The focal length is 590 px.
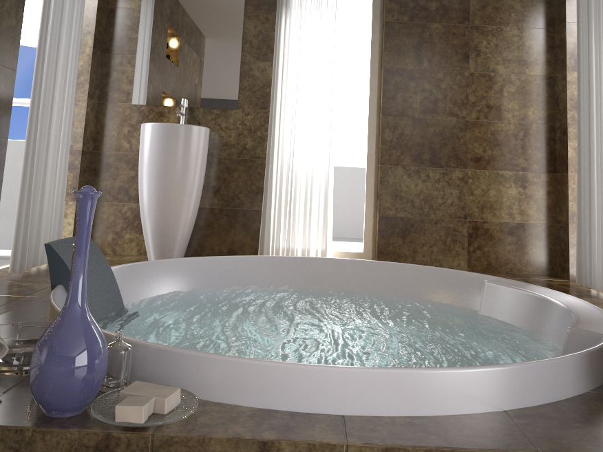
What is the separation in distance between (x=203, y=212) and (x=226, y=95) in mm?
855

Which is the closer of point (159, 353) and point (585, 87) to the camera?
point (159, 353)

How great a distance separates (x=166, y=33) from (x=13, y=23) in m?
1.40

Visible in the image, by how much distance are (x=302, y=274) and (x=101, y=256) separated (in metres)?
0.99

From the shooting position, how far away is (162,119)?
4.28m

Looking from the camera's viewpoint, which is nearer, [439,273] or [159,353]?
[159,353]

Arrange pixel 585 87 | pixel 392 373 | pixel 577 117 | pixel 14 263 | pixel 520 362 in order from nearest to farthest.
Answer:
pixel 392 373
pixel 520 362
pixel 14 263
pixel 585 87
pixel 577 117

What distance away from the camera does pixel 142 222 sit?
4.02 metres

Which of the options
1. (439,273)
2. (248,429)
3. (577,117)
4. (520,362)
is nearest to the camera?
(248,429)

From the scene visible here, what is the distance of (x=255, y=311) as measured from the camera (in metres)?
2.34

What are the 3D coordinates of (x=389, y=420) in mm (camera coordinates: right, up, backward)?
(169, -359, -1233)

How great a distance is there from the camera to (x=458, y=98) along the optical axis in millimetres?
4228

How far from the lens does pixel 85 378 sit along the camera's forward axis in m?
1.16

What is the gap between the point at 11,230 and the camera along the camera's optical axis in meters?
4.09

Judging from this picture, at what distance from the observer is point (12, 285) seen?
3066 mm

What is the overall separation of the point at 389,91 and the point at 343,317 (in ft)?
7.80

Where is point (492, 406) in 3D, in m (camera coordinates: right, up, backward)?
(0.39, -0.36, -1.30)

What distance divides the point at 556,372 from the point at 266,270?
5.51 ft

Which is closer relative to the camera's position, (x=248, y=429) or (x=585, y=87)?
(x=248, y=429)

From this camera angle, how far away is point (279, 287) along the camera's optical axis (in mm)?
2875

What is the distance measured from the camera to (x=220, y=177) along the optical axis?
4.30m

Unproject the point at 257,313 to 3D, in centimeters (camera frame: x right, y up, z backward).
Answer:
(-16, -31, -231)

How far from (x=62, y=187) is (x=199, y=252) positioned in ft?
3.44
